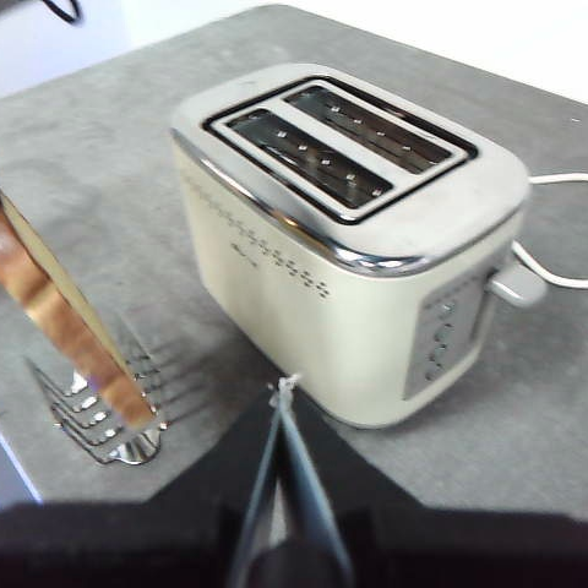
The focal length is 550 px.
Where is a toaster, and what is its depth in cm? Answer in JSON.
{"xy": [355, 219], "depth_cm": 31.2}
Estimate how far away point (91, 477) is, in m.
0.40
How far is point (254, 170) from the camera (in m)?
0.35
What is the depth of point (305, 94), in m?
0.42
